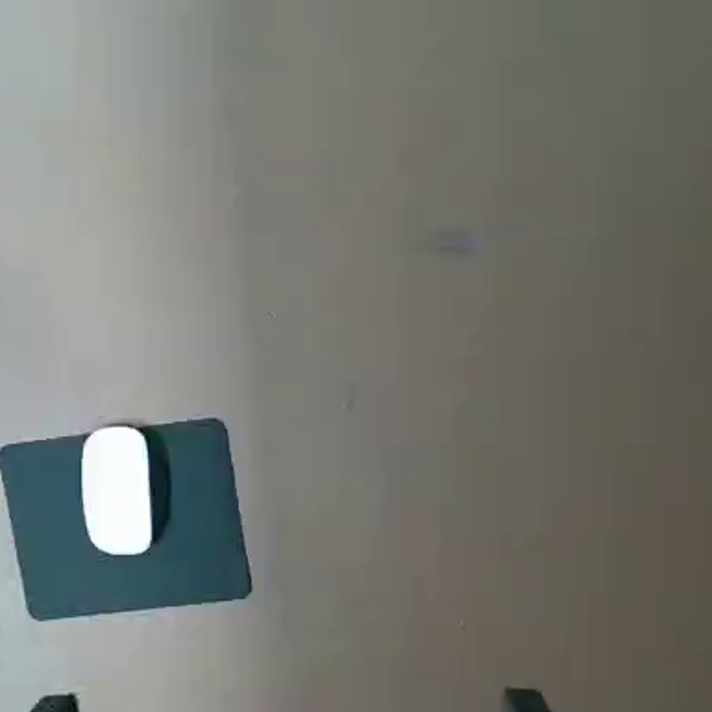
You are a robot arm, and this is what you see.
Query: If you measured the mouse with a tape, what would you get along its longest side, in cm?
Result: 11cm
